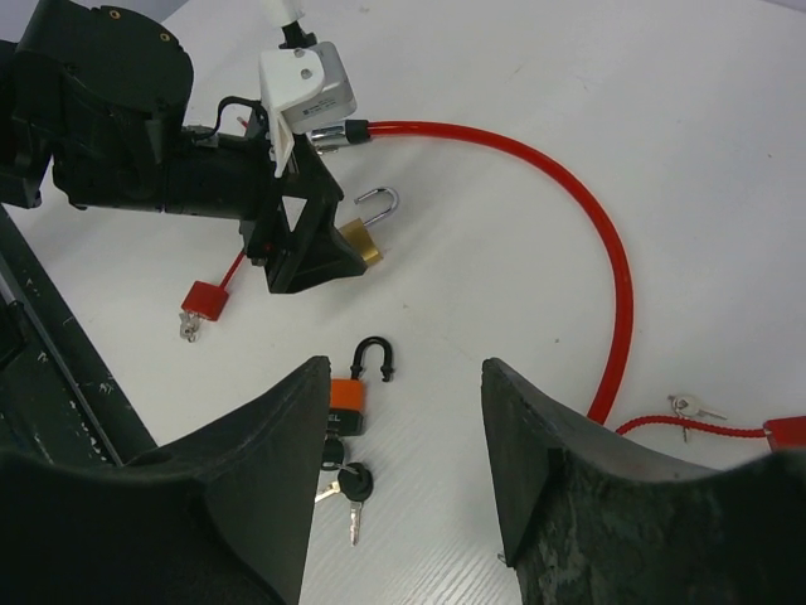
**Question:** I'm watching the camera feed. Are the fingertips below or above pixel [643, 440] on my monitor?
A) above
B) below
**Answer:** A

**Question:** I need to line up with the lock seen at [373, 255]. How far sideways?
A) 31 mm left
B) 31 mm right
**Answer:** A

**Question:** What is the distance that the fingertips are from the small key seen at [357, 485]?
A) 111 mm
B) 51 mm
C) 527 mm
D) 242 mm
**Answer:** D

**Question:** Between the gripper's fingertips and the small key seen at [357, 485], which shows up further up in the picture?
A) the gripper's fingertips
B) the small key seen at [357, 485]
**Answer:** A

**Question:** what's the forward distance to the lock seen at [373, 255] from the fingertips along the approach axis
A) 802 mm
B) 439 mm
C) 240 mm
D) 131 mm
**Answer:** C

